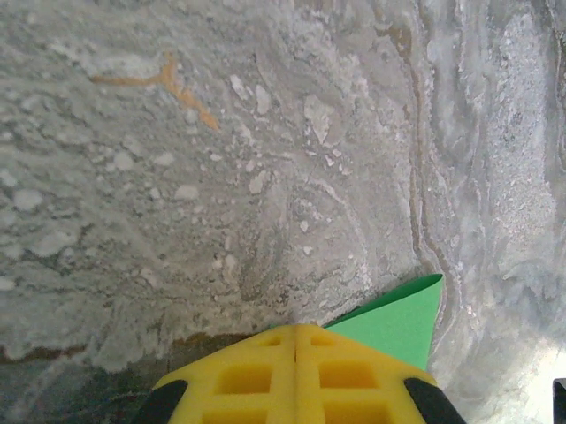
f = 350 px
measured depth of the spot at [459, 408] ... 8 inches.
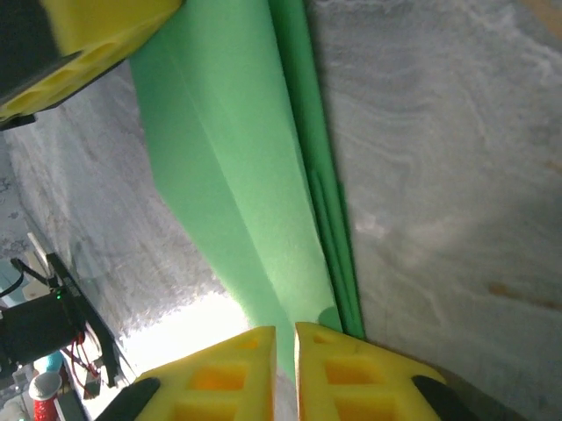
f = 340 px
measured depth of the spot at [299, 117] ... 3 inches.
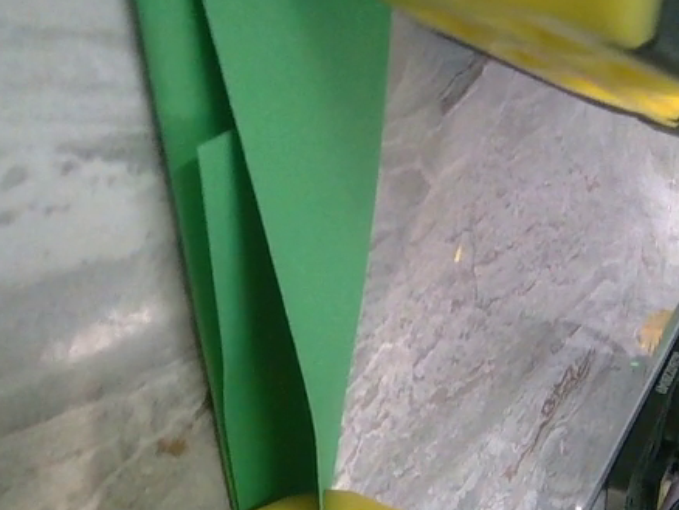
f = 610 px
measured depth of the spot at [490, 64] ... 5 inches.
